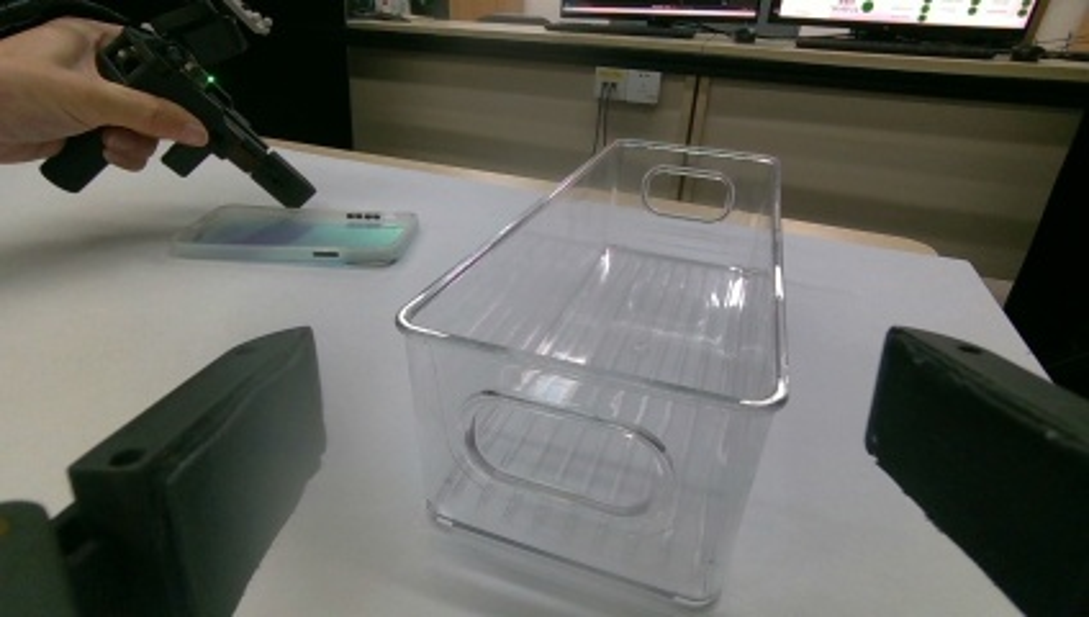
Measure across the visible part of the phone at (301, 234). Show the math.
True span ≈ 15.1 cm
Edges: (184, 229), (412, 240)
Apparent span = √((412 − 184)² + (240 − 229)²) = 228 px
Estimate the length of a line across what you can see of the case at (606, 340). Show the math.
True span ≈ 10.2 cm
Edges: (434, 283), (785, 400)
Apparent span = √((785 − 434)² + (400 − 283)²) = 370 px
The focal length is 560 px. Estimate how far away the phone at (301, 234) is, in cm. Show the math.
Distance from the camera = focal length × true span / apparent span = 560 × 15.1 / 228 = 37.1 cm
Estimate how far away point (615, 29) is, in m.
1.611
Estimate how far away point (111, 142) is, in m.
0.340
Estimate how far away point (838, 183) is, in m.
1.420
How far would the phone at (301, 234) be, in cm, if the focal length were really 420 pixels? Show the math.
Distance from the camera = focal length × true span / apparent span = 420 × 15.1 / 228 = 27.8 cm
